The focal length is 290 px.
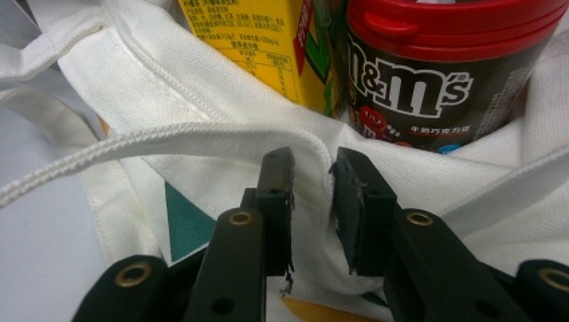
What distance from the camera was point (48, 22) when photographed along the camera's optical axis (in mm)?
139

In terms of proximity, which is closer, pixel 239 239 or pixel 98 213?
pixel 239 239

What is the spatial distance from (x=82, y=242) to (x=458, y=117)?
17.1 centimetres

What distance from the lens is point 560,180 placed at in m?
0.078

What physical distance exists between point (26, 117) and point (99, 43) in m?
0.096

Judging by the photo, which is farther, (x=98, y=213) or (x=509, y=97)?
(x=98, y=213)

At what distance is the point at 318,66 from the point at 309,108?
19 mm

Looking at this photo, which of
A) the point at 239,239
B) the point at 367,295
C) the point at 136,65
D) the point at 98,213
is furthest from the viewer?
the point at 98,213

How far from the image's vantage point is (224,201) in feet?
0.304

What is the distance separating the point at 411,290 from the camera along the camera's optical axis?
6.0 cm

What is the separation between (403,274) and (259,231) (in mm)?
33

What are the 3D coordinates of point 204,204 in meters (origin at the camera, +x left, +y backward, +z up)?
(0.025, -0.092, -0.014)

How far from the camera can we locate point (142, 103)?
0.354 feet

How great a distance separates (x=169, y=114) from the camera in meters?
0.107

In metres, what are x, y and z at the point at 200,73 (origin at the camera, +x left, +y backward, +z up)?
(0.032, -0.110, 0.033)

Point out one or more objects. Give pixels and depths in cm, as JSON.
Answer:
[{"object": "candy jar", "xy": [436, 74], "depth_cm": 8.7}]

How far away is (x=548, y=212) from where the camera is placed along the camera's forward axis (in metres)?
0.081

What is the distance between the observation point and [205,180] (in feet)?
0.307
